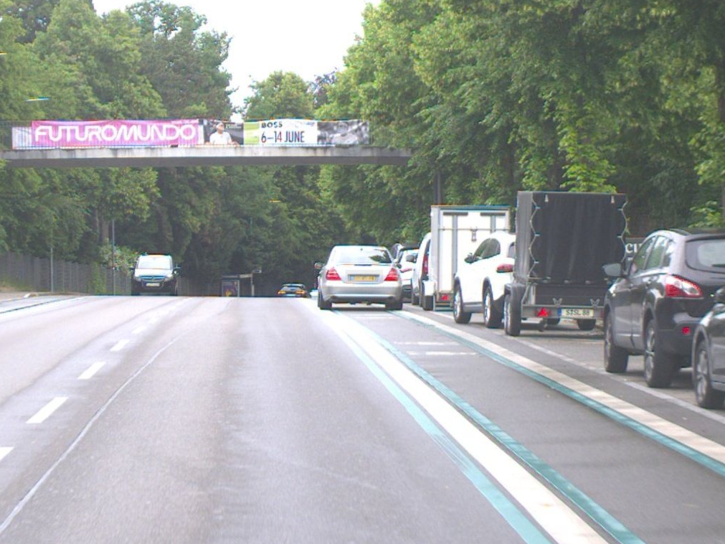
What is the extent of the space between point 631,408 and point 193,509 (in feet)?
26.7

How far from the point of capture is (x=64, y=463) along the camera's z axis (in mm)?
15848

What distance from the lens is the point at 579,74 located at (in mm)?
52023

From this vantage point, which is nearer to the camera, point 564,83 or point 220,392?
point 220,392

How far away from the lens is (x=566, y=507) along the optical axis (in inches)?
545

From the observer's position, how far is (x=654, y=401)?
2206 centimetres

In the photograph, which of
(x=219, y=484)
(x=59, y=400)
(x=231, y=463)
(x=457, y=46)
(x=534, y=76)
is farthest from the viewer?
(x=457, y=46)

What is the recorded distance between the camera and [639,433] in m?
18.6

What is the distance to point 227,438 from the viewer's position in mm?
17735

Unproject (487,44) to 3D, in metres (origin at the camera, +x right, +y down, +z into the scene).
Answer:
(3.12, -5.60, 61.31)

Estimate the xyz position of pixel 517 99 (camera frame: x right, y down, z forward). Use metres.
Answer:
(3.81, -4.20, 60.63)

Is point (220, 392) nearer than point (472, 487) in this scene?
No

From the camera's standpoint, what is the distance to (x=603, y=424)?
64.7 feet

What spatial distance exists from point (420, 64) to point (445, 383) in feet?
172

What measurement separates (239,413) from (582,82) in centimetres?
3263

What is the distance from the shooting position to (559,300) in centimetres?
3637

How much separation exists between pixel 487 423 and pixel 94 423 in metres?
3.07

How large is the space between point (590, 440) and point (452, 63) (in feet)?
163

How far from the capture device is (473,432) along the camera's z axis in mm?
18550

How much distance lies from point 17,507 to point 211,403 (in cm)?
800

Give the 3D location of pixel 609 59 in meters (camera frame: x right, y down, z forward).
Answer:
(5.25, -4.50, 52.65)

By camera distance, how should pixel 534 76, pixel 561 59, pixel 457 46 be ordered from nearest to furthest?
pixel 561 59, pixel 534 76, pixel 457 46

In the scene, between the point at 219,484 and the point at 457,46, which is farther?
the point at 457,46
